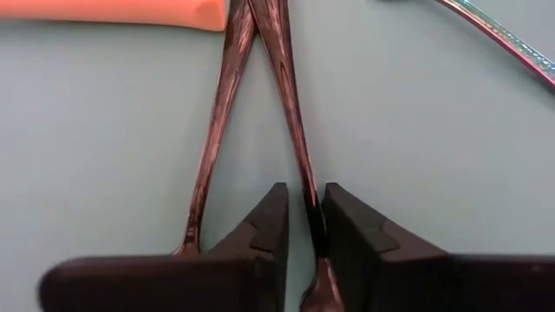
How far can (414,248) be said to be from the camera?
0.061m

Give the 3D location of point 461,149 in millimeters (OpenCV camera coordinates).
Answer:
(77, -3, 116)

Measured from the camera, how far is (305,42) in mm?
120

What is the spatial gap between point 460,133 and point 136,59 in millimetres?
139

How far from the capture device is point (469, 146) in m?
0.116

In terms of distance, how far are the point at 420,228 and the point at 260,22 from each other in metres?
0.104

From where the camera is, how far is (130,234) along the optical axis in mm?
108

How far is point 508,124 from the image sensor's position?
0.118 metres

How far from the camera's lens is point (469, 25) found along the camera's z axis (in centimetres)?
12.3

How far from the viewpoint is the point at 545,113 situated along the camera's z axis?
0.119m

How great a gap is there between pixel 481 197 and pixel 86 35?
0.177 m

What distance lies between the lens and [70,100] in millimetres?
114

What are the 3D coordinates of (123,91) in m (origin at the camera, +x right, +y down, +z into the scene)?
(-0.062, -0.027, 0.115)

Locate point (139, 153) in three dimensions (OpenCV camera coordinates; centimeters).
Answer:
(-5.4, -0.1, 11.2)

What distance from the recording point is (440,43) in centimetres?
12.2

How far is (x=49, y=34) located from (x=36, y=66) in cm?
1.5

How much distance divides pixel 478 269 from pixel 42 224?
137 millimetres

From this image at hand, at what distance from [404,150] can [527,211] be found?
2.18 inches
